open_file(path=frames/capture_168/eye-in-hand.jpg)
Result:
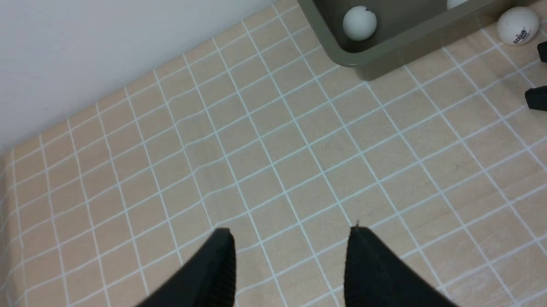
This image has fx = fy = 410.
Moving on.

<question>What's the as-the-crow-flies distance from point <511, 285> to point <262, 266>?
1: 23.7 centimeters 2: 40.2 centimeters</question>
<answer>1</answer>
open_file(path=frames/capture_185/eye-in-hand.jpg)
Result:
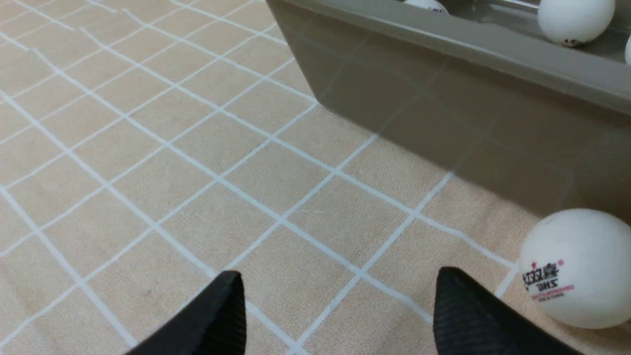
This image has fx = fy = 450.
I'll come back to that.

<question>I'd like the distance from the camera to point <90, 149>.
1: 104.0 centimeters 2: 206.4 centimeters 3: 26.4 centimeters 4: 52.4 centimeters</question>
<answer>3</answer>
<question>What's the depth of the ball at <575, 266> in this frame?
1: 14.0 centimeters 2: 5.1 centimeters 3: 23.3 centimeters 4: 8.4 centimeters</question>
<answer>1</answer>
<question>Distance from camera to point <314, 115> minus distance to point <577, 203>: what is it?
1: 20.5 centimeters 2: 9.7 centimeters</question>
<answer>2</answer>
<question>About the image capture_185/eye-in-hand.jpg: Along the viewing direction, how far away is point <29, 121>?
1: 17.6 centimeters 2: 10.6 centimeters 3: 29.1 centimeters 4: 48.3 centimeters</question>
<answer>3</answer>
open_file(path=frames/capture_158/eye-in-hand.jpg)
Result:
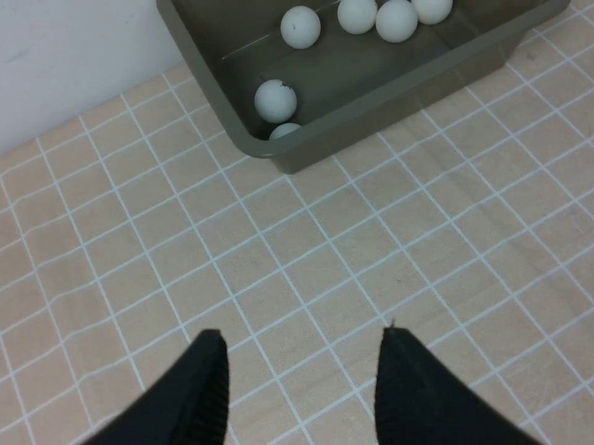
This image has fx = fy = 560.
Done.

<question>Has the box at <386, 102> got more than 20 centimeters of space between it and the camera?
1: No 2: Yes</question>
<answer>2</answer>
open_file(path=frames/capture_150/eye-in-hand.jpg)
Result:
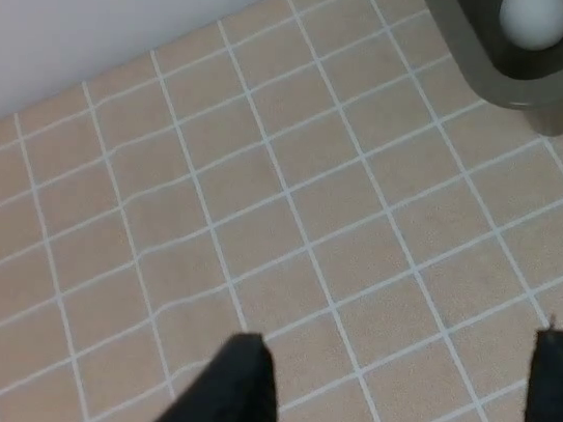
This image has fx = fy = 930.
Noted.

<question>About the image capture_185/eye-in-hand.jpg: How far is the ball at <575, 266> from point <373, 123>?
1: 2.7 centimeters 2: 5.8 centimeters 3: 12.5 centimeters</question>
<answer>3</answer>
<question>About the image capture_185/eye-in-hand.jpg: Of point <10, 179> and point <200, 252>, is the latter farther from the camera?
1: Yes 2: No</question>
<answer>2</answer>
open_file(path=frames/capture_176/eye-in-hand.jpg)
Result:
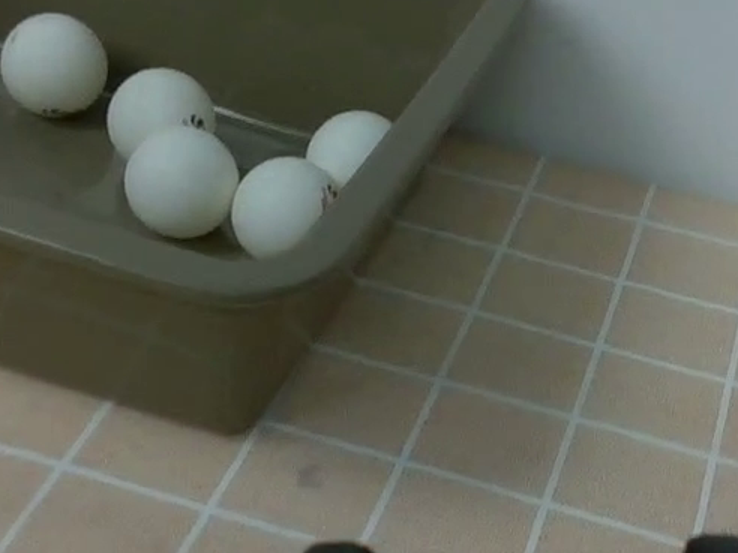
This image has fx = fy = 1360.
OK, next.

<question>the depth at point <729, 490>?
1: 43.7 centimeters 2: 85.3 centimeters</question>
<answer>1</answer>
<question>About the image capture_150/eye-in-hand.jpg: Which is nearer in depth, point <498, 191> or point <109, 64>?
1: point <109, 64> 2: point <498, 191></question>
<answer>2</answer>
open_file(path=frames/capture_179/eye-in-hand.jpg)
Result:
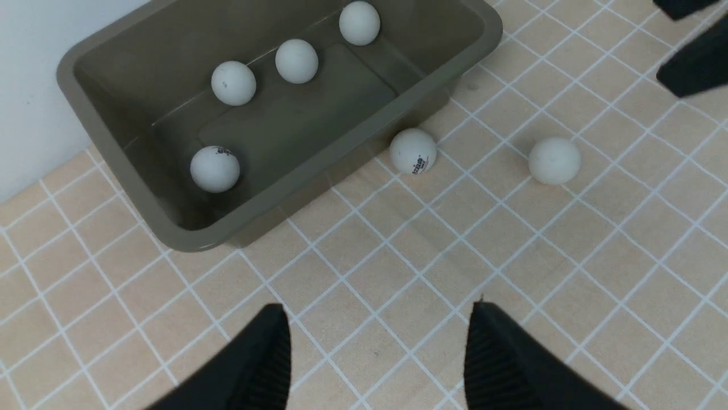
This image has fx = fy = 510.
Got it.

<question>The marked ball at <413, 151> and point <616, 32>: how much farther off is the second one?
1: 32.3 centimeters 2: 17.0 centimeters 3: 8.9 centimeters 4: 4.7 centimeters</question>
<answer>3</answer>
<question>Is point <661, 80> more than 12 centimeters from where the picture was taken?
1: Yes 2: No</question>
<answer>1</answer>
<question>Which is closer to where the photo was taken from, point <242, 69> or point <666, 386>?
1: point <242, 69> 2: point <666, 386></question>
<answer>2</answer>
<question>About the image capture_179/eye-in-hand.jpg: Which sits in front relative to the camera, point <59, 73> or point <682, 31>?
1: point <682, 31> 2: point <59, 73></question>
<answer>2</answer>
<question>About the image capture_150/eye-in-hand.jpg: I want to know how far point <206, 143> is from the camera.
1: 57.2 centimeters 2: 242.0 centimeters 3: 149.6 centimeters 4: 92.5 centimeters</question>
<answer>1</answer>
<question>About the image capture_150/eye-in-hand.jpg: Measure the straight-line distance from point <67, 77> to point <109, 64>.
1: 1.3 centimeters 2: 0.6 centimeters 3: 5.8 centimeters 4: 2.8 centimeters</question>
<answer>4</answer>
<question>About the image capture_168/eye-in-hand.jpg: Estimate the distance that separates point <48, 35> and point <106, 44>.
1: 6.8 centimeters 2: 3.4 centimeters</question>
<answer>1</answer>
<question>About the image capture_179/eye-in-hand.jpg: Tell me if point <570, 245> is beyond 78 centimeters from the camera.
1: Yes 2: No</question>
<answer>2</answer>
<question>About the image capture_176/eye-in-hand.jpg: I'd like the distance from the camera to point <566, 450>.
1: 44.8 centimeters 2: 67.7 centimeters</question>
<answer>1</answer>
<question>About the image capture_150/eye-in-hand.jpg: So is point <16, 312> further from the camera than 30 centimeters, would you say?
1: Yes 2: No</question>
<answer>1</answer>
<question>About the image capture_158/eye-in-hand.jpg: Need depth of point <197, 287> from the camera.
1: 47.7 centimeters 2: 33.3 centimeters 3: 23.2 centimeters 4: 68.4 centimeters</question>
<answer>1</answer>
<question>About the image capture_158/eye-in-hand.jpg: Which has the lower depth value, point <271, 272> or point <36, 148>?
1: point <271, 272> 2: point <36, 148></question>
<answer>1</answer>
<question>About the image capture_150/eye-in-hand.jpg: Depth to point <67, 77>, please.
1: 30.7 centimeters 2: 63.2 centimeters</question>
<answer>2</answer>
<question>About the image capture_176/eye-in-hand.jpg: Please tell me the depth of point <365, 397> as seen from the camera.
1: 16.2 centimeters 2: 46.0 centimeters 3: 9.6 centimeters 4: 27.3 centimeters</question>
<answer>2</answer>
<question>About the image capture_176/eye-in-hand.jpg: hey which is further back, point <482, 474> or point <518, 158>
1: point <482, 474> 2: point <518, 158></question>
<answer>2</answer>
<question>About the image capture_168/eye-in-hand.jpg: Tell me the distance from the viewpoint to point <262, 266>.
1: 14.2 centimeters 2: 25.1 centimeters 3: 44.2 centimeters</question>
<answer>3</answer>
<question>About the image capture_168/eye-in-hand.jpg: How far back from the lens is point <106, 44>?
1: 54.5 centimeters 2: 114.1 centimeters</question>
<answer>1</answer>
